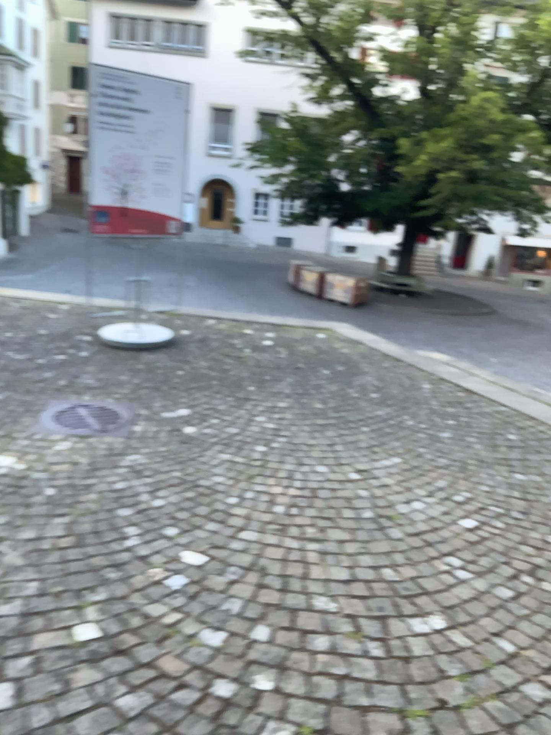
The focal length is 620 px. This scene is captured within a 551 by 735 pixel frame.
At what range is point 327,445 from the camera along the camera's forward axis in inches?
147

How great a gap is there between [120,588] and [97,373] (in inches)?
109

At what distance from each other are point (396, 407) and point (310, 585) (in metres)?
2.41

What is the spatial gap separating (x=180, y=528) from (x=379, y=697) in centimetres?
113

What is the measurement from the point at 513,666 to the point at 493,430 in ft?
7.92

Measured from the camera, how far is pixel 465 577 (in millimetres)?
2434

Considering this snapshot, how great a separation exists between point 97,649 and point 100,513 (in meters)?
0.89

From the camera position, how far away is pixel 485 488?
130 inches

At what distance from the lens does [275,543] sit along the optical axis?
2570 millimetres

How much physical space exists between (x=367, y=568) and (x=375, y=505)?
59cm

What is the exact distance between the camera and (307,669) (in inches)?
72.6

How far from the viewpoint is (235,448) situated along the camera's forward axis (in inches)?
141

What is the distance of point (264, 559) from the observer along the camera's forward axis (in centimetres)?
243

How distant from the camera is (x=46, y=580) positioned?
217cm

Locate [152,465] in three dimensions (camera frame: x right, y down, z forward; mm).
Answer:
(-645, 557, 3270)

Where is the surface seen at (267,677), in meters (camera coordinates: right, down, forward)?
(-0.02, 0.92, 1.79)

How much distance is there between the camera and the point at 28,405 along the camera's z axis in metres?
3.99

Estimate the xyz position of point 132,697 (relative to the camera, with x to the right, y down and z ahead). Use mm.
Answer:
(-385, 914, 1676)
